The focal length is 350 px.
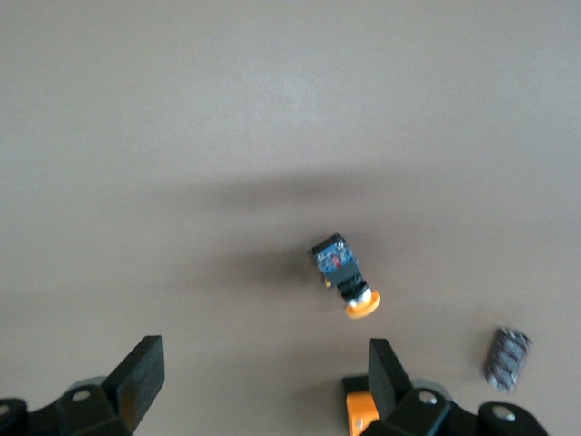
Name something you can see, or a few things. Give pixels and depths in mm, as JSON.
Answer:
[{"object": "button", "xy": [345, 274], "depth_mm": 344}, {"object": "small dark cylinder", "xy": [507, 360], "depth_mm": 376}]

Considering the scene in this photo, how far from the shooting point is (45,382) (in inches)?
15.39

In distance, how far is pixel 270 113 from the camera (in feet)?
1.116

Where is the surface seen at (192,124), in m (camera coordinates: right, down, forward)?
(-0.097, -0.092, 0.340)

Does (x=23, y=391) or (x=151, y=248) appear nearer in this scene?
(x=151, y=248)

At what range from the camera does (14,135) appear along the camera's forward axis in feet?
1.108

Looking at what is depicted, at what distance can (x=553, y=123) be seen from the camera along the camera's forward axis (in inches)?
13.74

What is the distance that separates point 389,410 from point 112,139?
0.338m

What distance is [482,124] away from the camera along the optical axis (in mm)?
347

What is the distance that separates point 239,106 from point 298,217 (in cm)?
12.3

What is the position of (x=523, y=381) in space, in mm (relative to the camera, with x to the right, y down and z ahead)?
(270, 190, 407)

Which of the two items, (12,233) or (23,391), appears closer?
(12,233)

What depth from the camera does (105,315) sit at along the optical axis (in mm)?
377

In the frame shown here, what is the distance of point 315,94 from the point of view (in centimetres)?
33.8

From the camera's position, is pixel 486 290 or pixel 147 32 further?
pixel 486 290

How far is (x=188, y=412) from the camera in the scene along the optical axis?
15.88 inches

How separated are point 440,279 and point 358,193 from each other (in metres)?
0.132

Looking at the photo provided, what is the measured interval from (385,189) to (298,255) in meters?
0.113
